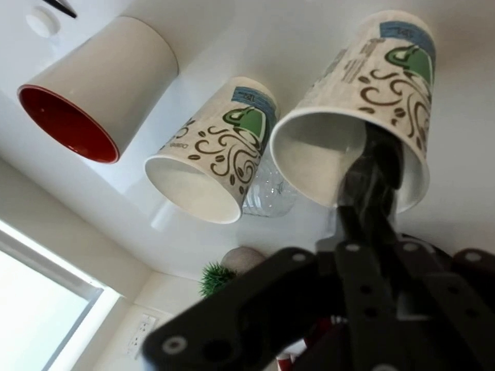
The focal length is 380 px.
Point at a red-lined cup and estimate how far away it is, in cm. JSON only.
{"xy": [88, 99], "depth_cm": 28.2}
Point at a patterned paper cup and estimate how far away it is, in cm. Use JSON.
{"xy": [219, 153], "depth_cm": 28.4}
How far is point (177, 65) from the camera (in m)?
0.363
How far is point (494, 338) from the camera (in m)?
0.077
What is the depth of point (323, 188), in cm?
24.5
